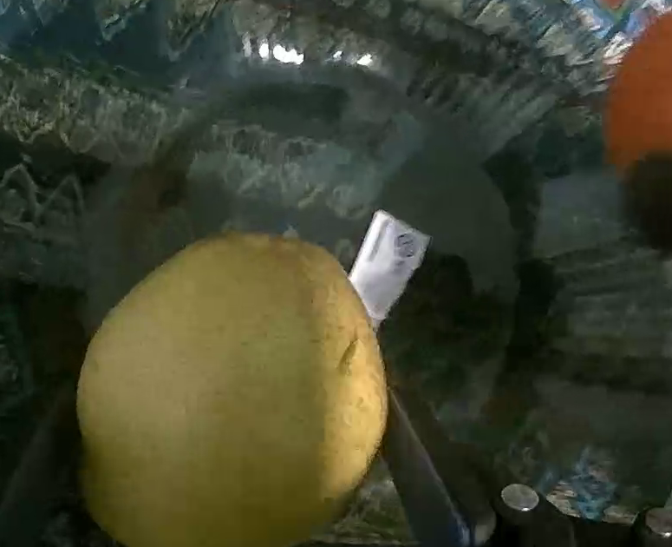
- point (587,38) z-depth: 170 millimeters.
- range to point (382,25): 189 millimeters.
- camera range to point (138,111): 158 millimeters.
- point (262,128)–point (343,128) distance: 28 millimeters.
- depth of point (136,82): 159 millimeters.
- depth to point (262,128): 168 millimeters.
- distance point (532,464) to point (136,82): 192 millimeters.
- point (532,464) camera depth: 176 millimeters.
